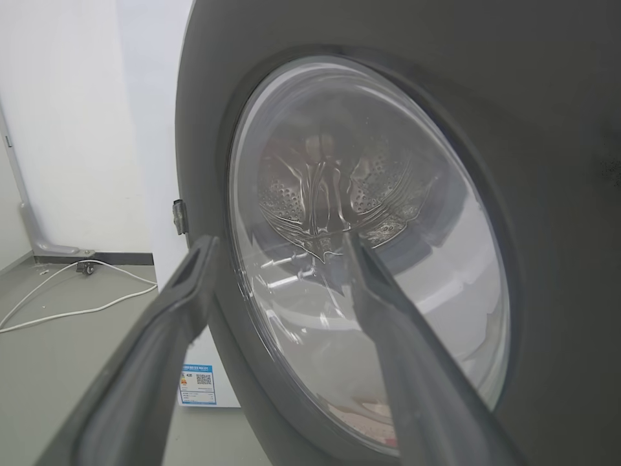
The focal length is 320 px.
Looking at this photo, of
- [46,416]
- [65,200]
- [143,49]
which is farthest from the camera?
[65,200]

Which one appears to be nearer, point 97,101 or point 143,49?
point 143,49

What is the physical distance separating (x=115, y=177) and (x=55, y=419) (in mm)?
711

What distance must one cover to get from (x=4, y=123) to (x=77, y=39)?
0.375 metres

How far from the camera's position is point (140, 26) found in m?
0.352

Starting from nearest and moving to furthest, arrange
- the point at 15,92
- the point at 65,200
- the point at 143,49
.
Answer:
the point at 143,49, the point at 15,92, the point at 65,200

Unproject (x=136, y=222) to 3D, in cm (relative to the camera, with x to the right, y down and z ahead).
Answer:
(-61.4, -3.8, 108.2)

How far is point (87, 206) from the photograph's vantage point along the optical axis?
3.435 ft

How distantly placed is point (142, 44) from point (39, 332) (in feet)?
2.918

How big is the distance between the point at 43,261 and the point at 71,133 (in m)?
0.520

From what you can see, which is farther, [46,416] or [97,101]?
[97,101]

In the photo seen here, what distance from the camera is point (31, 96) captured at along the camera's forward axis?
87.6cm

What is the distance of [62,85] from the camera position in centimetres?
87.0

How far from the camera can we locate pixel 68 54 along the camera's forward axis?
83.5cm

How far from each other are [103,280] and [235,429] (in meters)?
0.753

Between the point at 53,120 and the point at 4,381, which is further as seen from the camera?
the point at 53,120

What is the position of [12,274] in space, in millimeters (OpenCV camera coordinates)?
(-1026, 144, 1004)

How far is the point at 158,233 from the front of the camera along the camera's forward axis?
46.1 centimetres

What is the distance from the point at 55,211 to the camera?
1047 mm

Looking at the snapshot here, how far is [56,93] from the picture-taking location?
2.883 feet

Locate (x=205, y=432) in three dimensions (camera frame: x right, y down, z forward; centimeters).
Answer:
(-20.8, 39.4, 61.9)

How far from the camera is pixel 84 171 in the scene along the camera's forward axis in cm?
99.0

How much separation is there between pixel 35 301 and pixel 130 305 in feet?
1.036
